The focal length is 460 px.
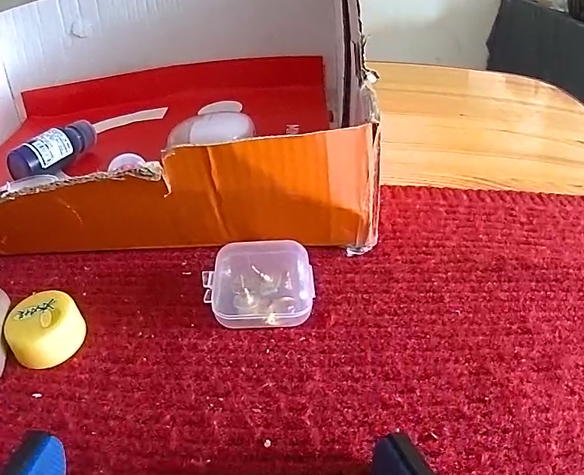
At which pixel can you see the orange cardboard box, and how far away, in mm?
(143, 210), 178 mm

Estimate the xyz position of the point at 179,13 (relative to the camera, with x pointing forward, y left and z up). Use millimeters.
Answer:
(327, 79, 180)

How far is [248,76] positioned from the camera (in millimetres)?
347

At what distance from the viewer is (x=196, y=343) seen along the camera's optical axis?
0.15m

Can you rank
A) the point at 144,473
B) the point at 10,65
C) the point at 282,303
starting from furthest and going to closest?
the point at 10,65
the point at 282,303
the point at 144,473

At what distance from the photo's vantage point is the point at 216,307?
155 millimetres

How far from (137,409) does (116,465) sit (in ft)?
0.07

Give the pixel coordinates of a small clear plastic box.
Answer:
(261, 283)

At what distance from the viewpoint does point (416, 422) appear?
129 mm

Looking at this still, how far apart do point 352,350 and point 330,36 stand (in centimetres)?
25.9

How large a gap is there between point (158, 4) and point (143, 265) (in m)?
0.24

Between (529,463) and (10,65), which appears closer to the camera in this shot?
(529,463)

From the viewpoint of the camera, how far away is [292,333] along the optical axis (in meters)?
0.16

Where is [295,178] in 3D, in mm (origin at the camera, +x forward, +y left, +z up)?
(171, -1, 22)

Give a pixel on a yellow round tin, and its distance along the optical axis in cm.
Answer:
[44,328], 13.7 cm

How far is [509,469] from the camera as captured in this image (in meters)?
0.12

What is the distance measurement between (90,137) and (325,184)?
0.582 ft

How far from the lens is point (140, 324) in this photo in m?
0.16

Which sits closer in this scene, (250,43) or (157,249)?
(157,249)

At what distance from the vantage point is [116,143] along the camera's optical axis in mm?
287
